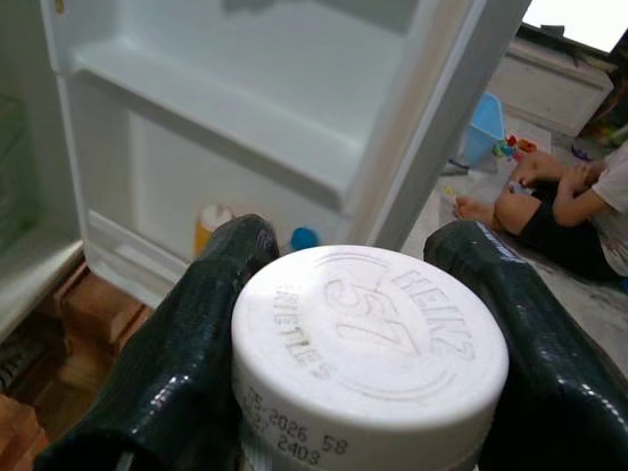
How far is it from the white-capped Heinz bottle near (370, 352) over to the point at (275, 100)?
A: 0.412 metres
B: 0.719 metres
A
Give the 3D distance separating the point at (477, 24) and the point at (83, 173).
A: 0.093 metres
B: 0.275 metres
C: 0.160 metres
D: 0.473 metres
D
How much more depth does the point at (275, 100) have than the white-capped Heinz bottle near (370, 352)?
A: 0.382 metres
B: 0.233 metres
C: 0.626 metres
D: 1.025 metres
A
